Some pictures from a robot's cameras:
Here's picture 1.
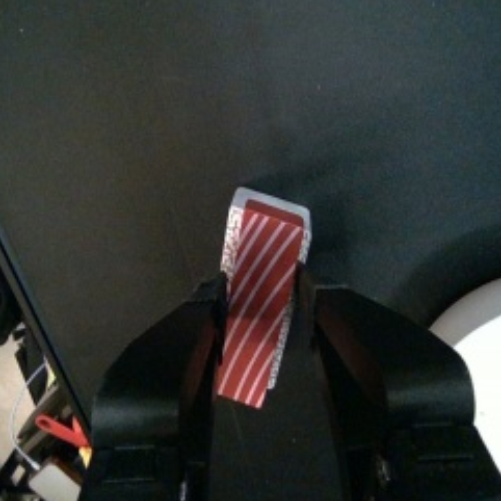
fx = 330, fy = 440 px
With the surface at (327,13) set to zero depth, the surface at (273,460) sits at eight centimetres.
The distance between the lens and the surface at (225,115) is fourteen centimetres.
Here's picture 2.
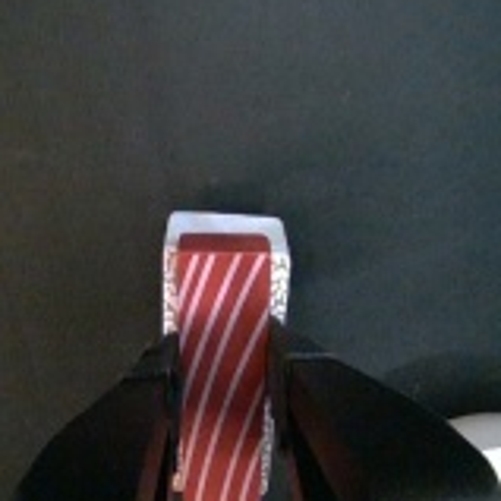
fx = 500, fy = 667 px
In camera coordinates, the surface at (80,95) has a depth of sixteen centimetres.
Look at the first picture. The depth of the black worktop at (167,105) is fifteen centimetres.
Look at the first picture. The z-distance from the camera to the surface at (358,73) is thirteen centimetres.
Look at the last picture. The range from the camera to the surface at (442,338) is eighteen centimetres.
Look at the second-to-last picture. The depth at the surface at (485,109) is thirteen centimetres.
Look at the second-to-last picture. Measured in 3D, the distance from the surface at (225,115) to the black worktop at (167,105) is three centimetres.
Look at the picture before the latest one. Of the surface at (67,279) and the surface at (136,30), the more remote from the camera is the surface at (67,279).
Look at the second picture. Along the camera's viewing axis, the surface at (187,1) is fifteen centimetres out.
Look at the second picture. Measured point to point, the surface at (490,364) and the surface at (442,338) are two centimetres apart.
